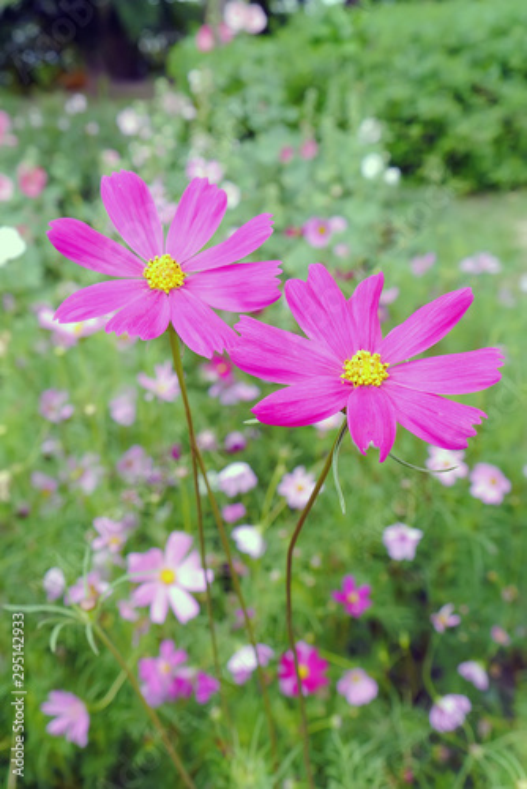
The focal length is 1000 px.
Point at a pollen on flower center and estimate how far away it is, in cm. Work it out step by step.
Location: (365, 370)
Edges: (344, 368), (385, 370)
Size in the image = sqrt((385 - 344)**2 + (370 - 368)**2) = 41 px
Physical size ~ 1.2 cm
Distance from the camera = focal length * physical size / size in the image = 1000 * 1.2 / 41 = 29.3 cm
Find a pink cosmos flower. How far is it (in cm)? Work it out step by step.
Location: (365, 365)
Edges: (242, 340), (491, 384)
Size in the image = sqrt((491 - 242)**2 + (384 - 340)**2) = 253 px
Physical size ~ 7.4 cm
Distance from the camera = focal length * physical size / size in the image = 1000 * 7.4 / 253 = 29.2 cm
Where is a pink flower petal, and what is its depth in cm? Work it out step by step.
Location: (450, 373)
Edges: (390, 377), (502, 363)
Size in the image = sqrt((502 - 390)**2 + (377 - 363)**2) = 113 px
Physical size ~ 3.3 cm
Distance from the camera = focal length * physical size / size in the image = 1000 * 3.3 / 113 = 29.2 cm
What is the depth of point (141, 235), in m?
0.316
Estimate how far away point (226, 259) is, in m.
0.306
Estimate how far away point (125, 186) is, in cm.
31.1
